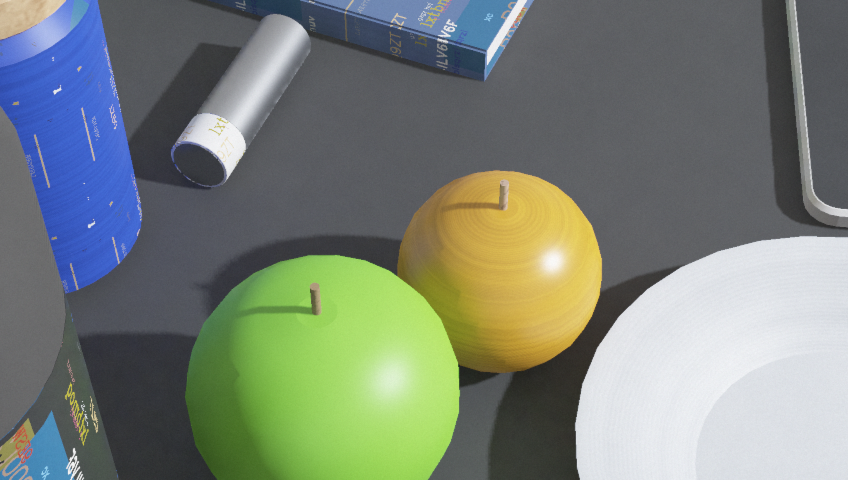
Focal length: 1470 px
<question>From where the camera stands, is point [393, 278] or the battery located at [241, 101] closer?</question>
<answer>point [393, 278]</answer>
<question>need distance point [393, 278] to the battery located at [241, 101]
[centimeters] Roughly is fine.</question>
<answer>13 cm</answer>
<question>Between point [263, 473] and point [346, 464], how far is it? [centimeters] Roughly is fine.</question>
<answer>2 cm</answer>
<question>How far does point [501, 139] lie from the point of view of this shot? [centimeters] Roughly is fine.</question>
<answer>52 cm</answer>
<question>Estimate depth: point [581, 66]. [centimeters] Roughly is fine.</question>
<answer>54 cm</answer>
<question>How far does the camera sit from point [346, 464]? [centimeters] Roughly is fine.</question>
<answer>37 cm</answer>
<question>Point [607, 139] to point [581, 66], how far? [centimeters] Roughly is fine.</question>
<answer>4 cm</answer>
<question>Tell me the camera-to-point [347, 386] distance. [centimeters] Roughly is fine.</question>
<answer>37 cm</answer>
